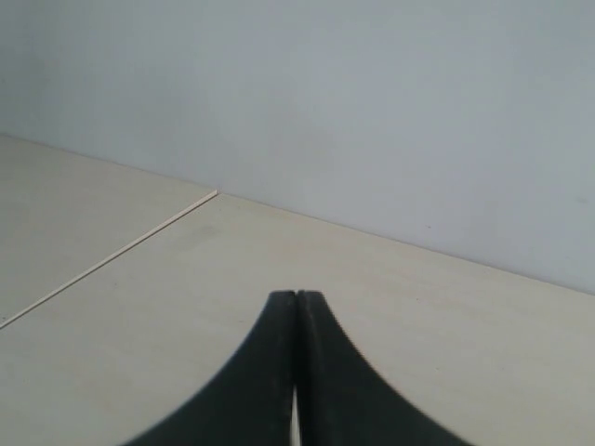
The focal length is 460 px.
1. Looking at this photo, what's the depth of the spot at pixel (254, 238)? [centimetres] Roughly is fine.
67
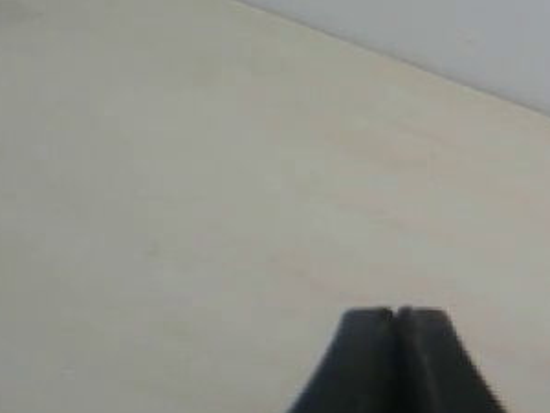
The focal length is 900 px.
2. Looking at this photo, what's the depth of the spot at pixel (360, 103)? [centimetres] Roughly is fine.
64
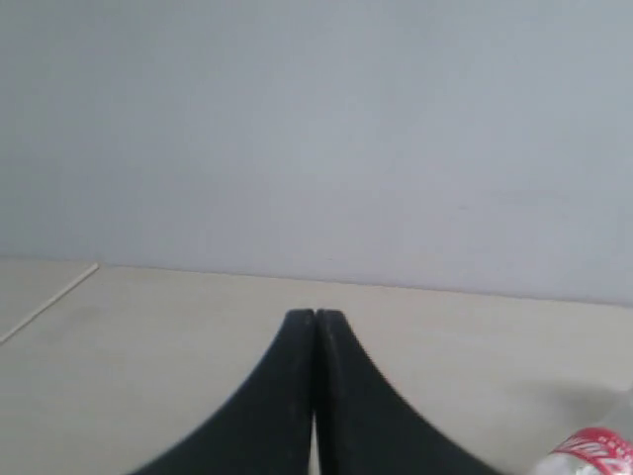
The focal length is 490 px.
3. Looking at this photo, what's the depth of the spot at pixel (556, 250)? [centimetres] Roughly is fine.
68
